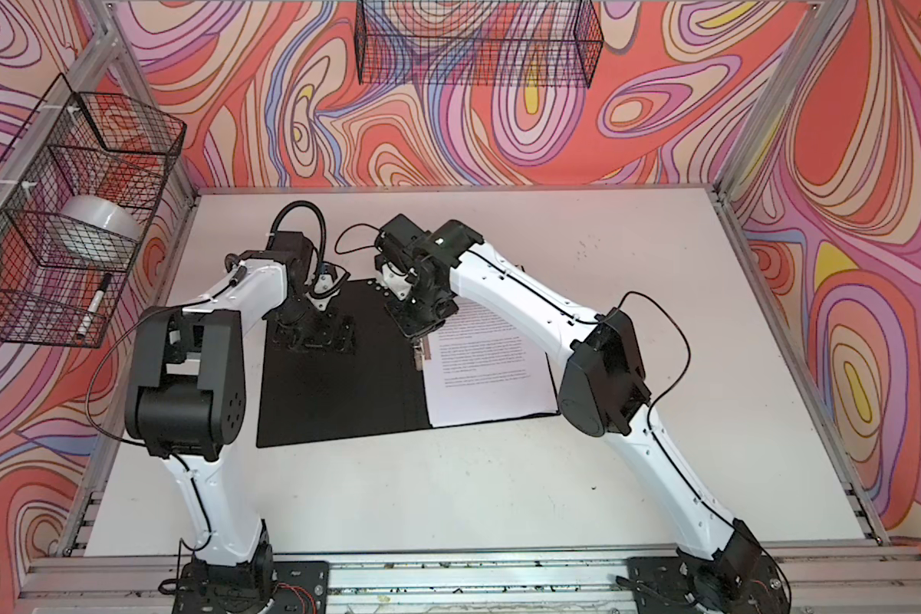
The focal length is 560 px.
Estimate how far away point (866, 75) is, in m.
0.867
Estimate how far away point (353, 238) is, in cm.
78.6
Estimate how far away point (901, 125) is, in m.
0.804
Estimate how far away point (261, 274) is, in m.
0.680
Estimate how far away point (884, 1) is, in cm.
84.7
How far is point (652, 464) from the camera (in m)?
0.636
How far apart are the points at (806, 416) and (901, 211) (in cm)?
35.4
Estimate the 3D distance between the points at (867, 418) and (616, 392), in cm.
54.2
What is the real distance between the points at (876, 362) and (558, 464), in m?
0.504
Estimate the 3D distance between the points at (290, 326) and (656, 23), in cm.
82.1
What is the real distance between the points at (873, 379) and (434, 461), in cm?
68.3
